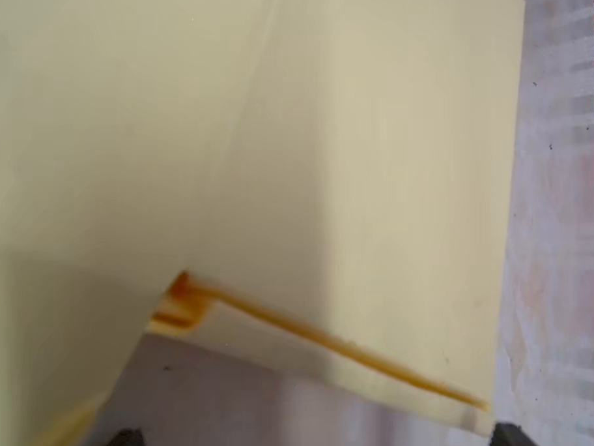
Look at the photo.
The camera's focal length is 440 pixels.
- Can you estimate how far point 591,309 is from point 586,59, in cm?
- 20.8 cm
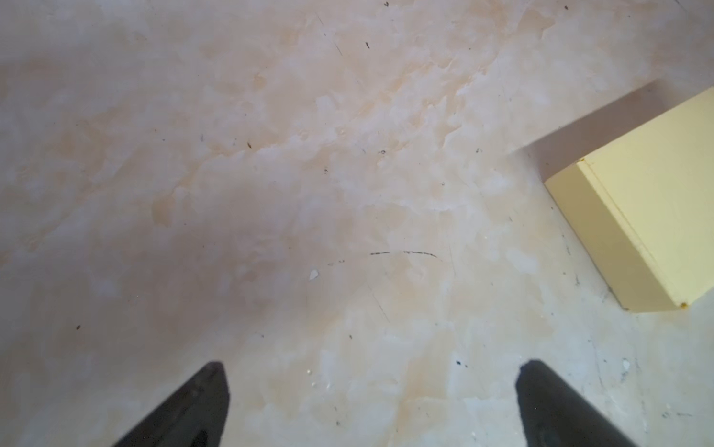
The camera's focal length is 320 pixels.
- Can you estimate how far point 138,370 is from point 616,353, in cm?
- 31.1 cm
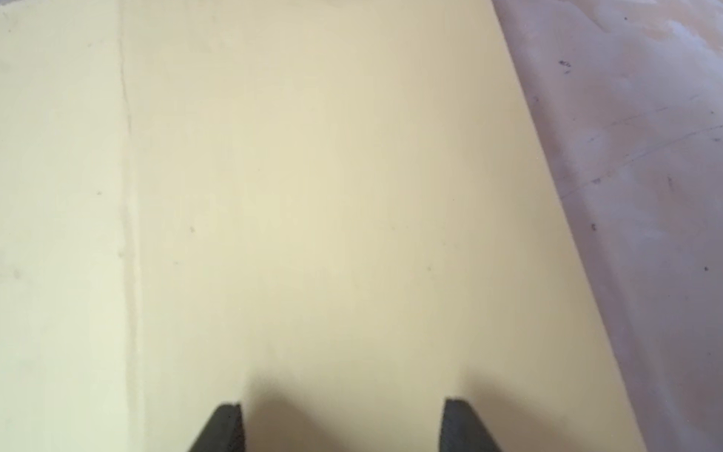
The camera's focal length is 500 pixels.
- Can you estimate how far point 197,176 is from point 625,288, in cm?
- 13.4 cm
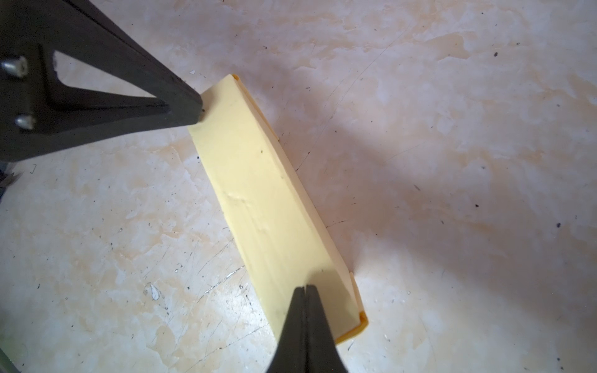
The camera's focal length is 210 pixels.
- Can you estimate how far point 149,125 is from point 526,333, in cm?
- 29.4 cm
